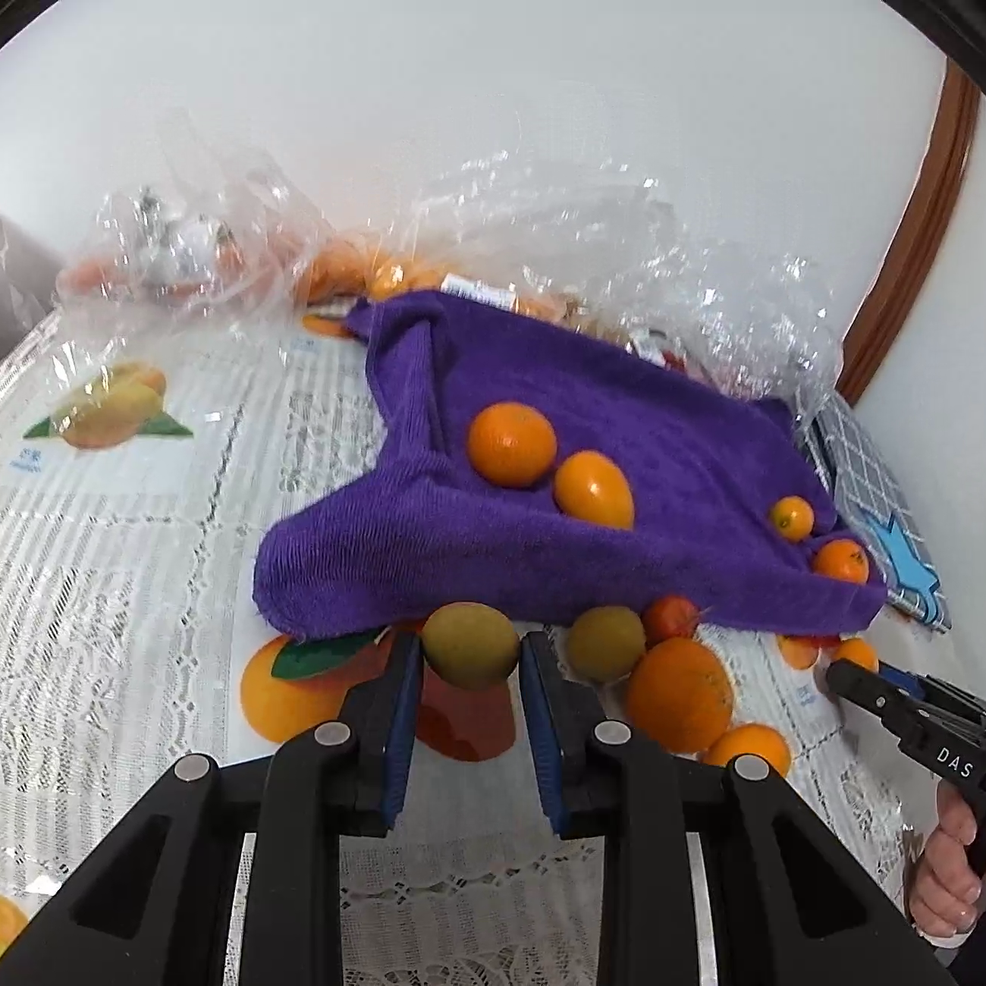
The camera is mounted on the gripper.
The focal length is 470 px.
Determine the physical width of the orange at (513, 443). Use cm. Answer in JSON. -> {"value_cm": 3.9}
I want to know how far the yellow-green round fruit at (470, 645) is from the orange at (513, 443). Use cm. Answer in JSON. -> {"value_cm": 10.5}
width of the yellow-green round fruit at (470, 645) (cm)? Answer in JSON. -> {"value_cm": 2.3}
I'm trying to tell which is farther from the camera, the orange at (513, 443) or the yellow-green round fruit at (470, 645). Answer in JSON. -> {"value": "orange"}
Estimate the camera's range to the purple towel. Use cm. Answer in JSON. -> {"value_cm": 13.8}
